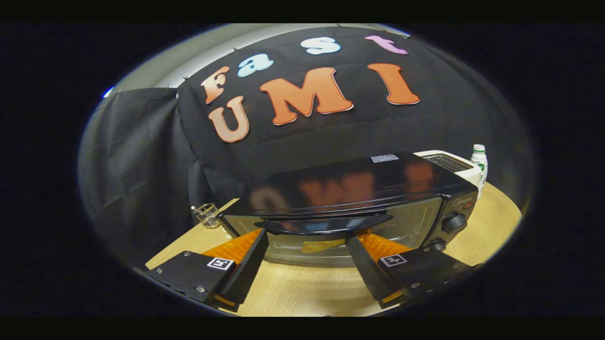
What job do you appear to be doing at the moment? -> Opening or closing a toaster oven
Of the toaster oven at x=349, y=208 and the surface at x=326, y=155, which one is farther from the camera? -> surface at x=326, y=155
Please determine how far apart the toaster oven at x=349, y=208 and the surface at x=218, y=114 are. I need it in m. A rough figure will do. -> 0.96
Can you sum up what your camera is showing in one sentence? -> A two-fingered gripper is in front of a black toaster oven on a light wooden table, with a dark cloth behind it that has colorful letters on it.
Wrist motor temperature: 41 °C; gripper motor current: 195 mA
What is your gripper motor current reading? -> 195 mA
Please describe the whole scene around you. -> Through a round fisheye view, I see my two gripper fingers, with orange inner parts and small black-and-white markers, reaching toward a black toaster oven on a light wooden table. A bottle with a pale cap stands to the right of the oven, and a small wire object sits to its left. Behind them hangs a black cloth with large letters spelling 'Fast UMI'.
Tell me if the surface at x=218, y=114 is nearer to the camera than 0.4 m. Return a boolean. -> false
